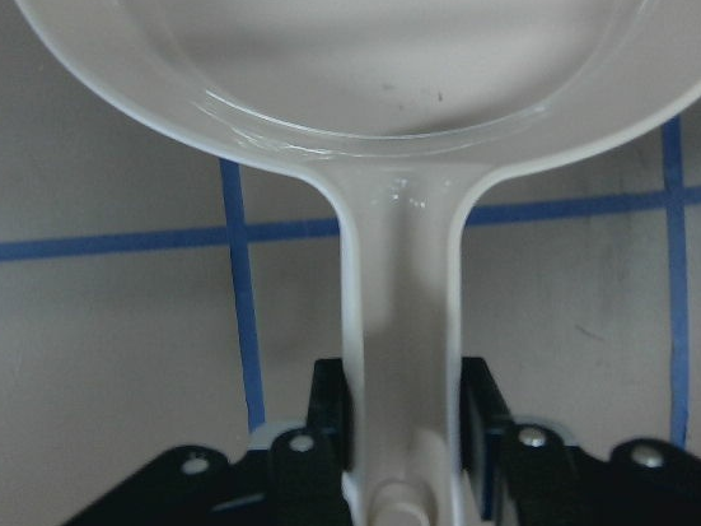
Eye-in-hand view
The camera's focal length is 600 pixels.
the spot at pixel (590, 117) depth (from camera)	18.7 cm
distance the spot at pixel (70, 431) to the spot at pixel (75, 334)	5.7 cm
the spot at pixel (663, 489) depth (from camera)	9.7 cm
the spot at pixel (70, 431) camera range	34.4 cm
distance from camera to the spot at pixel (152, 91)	18.5 cm
